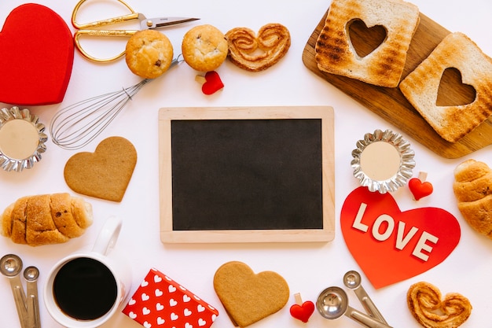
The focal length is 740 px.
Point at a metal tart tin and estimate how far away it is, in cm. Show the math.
Pixel: (383, 161)
Edges: (352, 160), (414, 162)
Size in pixels = sqrt((414 - 352)^2 + (162 - 160)^2) = 62 px
Real size ≈ 6.9 cm
Depth = focal length * real size / size in pixels = 740 * 6.9 / 62 = 82.4 cm
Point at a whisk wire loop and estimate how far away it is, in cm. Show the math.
Pixel: (92, 115)
Edges: (53, 140), (181, 60)
Size in pixels = sqrt((181 - 53)^2 + (140 - 60)^2) = 151 px
Real size ≈ 17.3 cm
Depth = focal length * real size / size in pixels = 740 * 17.3 / 151 = 84.8 cm
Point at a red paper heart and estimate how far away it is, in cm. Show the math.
Pixel: (403, 239)
Edges: (340, 223), (453, 248)
Size in pixels = sqrt((453 - 340)^2 + (248 - 223)^2) = 116 px
Real size ≈ 13.2 cm
Depth = focal length * real size / size in pixels = 740 * 13.2 / 116 = 84.2 cm
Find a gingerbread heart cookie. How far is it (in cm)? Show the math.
Pixel: (102, 169)
Edges: (68, 186), (136, 153)
Size in pixels = sqrt((136 - 68)^2 + (186 - 153)^2) = 76 px
Real size ≈ 8.5 cm
Depth = focal length * real size / size in pixels = 740 * 8.5 / 76 = 82.8 cm
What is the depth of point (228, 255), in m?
0.846
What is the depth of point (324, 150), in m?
0.835
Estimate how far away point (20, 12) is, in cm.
81.8
